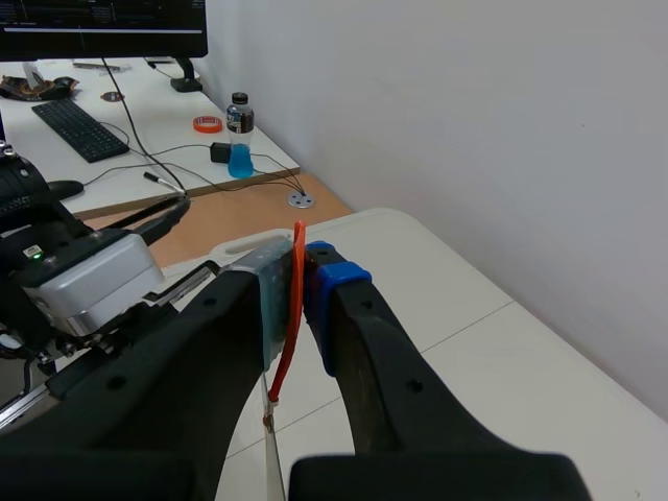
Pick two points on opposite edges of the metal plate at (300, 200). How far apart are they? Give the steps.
Actual size ≈ 7.5 cm
Opposite edges: (287, 197), (315, 203)
Size in the image = √((315 − 287)² + (203 − 197)²) = 29 px
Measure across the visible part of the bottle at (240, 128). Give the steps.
Actual size ≈ 22.3 cm
Opposite edges: (240, 93), (240, 177)
Size in the image = 177 − 93 = 84 px
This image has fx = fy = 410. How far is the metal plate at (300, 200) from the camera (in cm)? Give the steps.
Depth = focal length × actual size / size in the image = 410 × 7.5 / 29 = 106.0 cm
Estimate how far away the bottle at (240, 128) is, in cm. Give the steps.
Depth = focal length × actual size / size in the image = 410 × 22.3 / 84 = 108.8 cm
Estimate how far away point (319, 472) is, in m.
0.042
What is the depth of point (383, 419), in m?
0.062
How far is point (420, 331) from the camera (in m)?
0.528
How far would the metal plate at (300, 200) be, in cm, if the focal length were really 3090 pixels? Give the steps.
Depth = focal length × actual size / size in the image = 3090 × 7.5 / 29 = 799.1 cm
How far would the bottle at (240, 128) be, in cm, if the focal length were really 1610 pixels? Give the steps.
Depth = focal length × actual size / size in the image = 1610 × 22.3 / 84 = 427.4 cm
